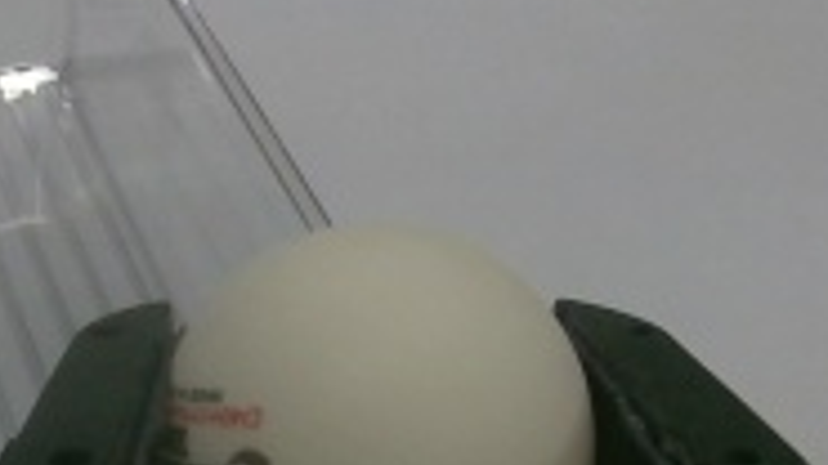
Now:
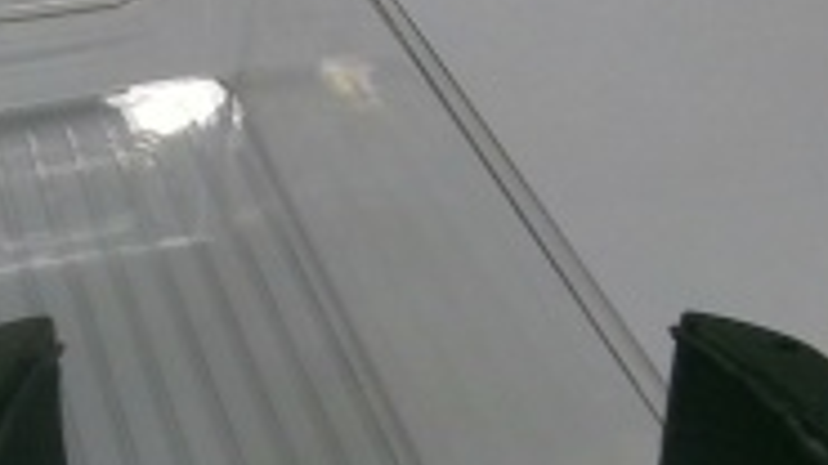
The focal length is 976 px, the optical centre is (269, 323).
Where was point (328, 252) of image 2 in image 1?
[154, 233]
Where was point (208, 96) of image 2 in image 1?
[37, 83]
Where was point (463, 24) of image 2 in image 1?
[286, 11]
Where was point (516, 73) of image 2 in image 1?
[336, 59]
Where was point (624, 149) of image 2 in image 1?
[433, 130]
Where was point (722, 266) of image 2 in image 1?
[518, 237]
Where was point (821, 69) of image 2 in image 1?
[613, 53]
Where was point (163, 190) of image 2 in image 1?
out of view
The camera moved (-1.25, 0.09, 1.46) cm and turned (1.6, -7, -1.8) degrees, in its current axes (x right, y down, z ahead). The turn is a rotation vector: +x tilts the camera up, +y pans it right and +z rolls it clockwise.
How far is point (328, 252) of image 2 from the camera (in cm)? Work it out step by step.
Match in image 1: (154, 233)
Lens distortion: small
Corrected for the turn = (154, 233) rotated by (-1.6, 7, 1.8) degrees = (276, 259)
Shift in x = 276 - 328 = -52 px
Pixels from centre = 276 - 269 = 7 px
Depth = (focal length × move right - pixels from centre × move ahead) / shift = (976 × (-1.25) - 7 × 1.46) / (-52) = (-1220 - 10.22) / (-52) = -1230.22 / (-52) = 23.7 cm
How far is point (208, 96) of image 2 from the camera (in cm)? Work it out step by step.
Match in image 1: (37, 83)
Lens distortion: small
Corrected for the turn = (37, 83) rotated by (-1.6, 7, 1.8) degrees = (168, 111)
Shift in x = 168 - 208 = -40 px
Pixels from centre = 168 - 269 = -101 px
Depth = (focal length × move right - pixels from centre × move ahead) / shift = (976 × (-1.25) - (-101) × 1.46) / (-40) = (-1220 - (-147.46)) / (-40) = -1072.54 / (-40) = 26.8 cm
